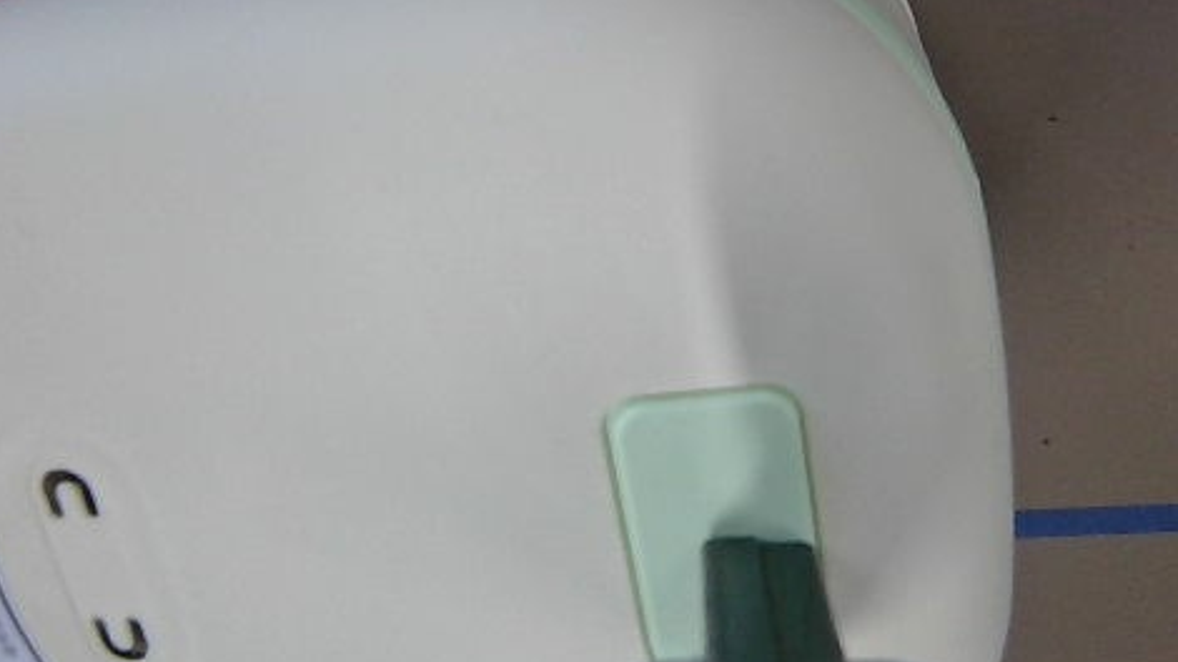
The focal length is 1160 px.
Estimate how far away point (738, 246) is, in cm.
14.3
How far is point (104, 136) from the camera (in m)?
0.149
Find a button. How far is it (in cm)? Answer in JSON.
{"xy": [708, 475], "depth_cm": 15.1}
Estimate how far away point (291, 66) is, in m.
0.145
